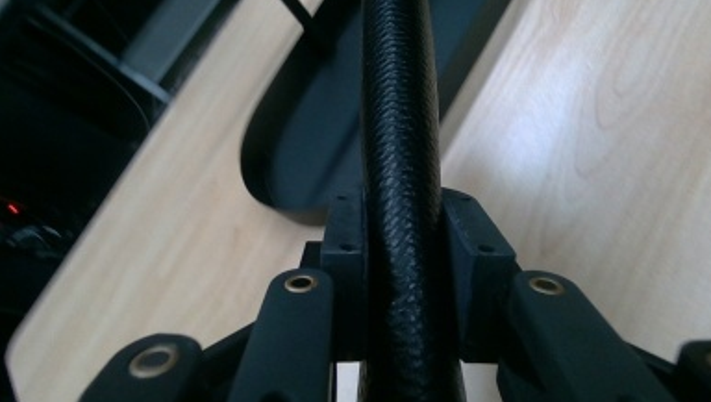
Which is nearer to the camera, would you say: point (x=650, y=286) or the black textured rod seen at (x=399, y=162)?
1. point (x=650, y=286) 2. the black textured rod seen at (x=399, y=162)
2.

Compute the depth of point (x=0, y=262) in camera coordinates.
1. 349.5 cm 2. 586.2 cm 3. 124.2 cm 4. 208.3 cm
3.

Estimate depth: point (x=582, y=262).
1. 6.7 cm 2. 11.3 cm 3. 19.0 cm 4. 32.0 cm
3.

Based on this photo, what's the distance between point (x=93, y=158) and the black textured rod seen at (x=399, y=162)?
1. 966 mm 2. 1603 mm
2.

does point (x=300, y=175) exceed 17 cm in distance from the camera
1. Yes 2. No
1.

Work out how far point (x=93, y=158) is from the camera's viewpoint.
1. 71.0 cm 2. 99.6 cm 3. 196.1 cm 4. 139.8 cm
4.

